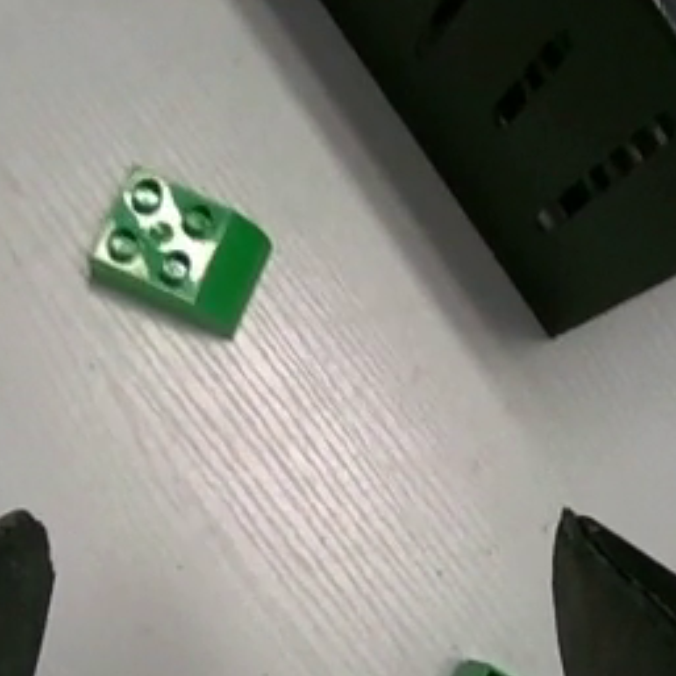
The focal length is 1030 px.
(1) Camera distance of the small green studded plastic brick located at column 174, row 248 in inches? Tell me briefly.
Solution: Approximately 11.8 inches.
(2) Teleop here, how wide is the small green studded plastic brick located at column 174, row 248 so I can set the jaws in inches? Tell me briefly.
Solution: Around 1.9 inches across.
